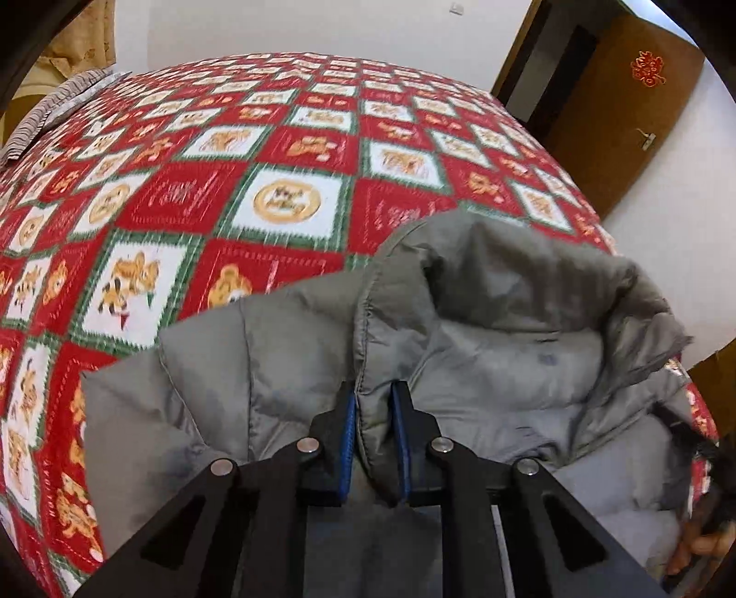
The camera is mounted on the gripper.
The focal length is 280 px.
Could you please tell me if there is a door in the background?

Yes, there is a brown door in the background at the upper right.

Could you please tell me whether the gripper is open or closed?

Mostly closed, with fabric between its fingers.

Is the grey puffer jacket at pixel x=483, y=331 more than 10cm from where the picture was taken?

Yes

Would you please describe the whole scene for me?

A grey padded garment lies on a surface covered with a red, white and green checked cloth printed with cartoon bears. Black gripper fingers with blue inner edges are at a fold of the garment, and part of a hand shows at the right edge. In the background there are pale walls and a brown door with a red decoration on it.

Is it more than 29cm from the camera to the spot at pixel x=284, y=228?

No

